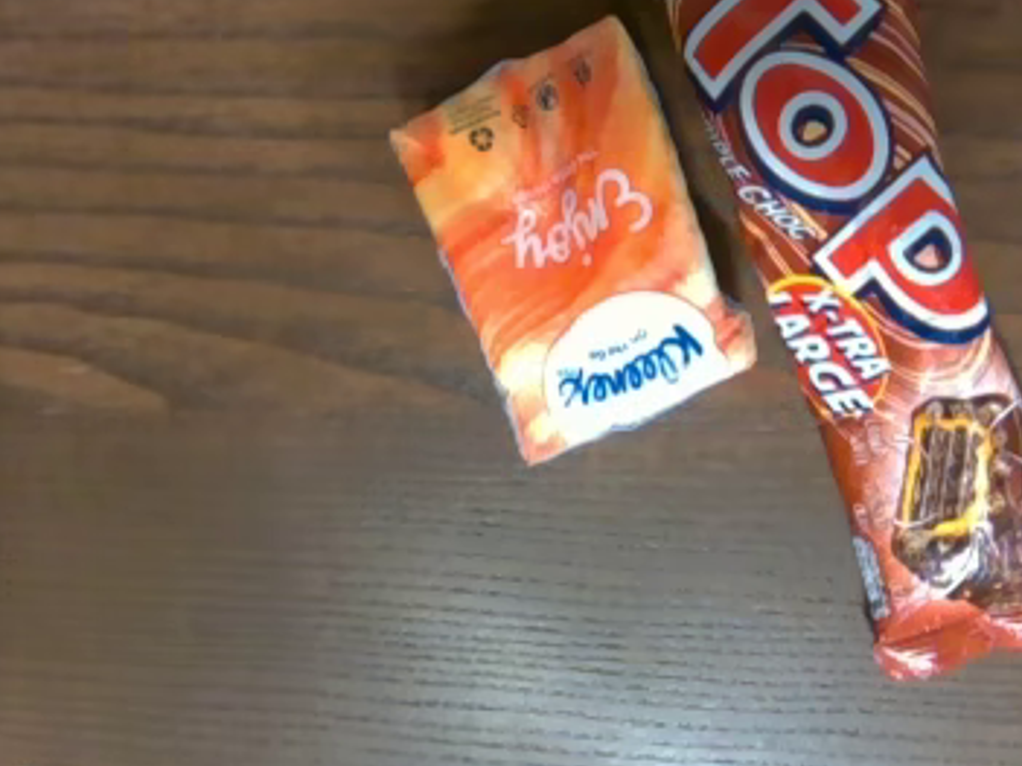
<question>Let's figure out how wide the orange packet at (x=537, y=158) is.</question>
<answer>roughly 4.8 cm</answer>
